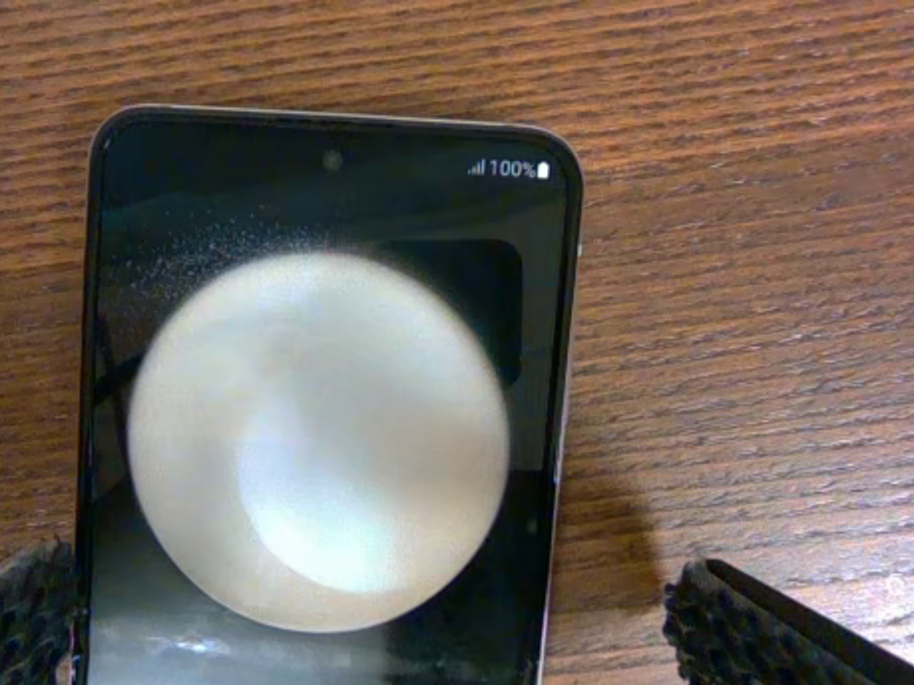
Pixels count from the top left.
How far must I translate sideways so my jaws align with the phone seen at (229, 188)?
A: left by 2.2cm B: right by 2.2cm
A: left by 2.2cm
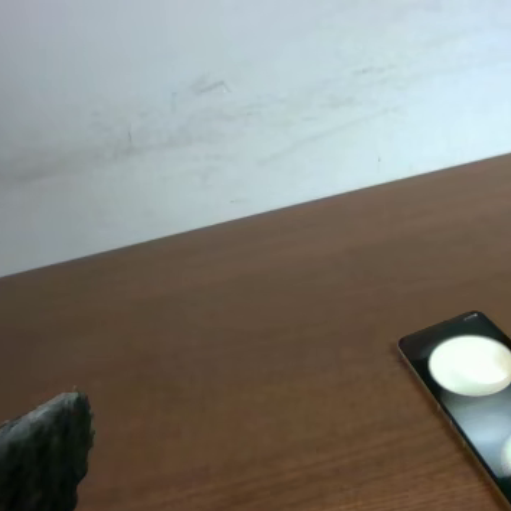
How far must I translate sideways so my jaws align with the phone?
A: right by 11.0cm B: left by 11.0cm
A: right by 11.0cm
